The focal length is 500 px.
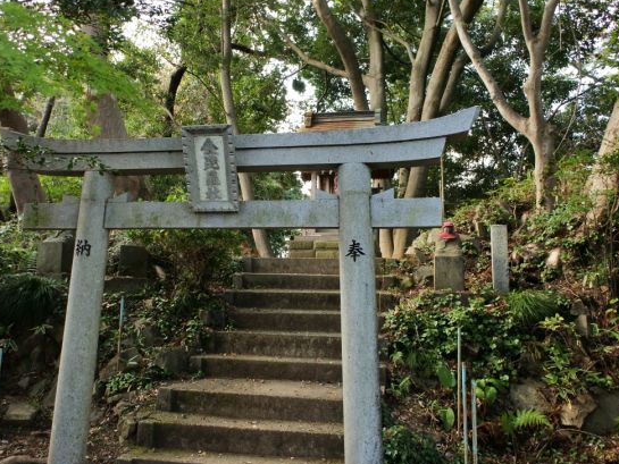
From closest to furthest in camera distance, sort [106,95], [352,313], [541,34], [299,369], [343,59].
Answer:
[352,313]
[299,369]
[541,34]
[106,95]
[343,59]

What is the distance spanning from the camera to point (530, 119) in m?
7.77

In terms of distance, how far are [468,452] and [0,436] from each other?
5.26 m

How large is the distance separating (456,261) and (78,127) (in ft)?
32.6

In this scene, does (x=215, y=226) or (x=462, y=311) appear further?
(x=462, y=311)

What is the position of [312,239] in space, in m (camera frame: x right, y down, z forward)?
(0.07, 0.17, 10.92)

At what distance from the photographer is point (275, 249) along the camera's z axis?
17.3 m

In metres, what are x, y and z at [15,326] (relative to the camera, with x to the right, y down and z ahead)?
(-4.10, 1.31, 6.78)

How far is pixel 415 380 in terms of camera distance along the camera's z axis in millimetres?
6114

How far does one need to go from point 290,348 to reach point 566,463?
3.37m

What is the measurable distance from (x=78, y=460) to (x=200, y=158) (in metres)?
3.08

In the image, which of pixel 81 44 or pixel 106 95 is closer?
pixel 81 44

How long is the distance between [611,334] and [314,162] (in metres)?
4.25

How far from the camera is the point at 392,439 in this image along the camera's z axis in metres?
4.88

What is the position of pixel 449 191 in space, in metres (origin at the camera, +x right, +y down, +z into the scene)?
(5.02, -1.47, 18.12)

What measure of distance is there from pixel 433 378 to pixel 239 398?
7.74 ft

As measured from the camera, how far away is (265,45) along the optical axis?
13310 millimetres

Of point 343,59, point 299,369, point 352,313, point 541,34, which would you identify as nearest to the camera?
point 352,313

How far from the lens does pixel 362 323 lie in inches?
176

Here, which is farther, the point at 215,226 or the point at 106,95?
the point at 106,95

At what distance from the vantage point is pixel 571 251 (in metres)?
7.36

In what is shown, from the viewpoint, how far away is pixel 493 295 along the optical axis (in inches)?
272

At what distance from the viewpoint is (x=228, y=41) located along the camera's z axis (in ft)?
35.6
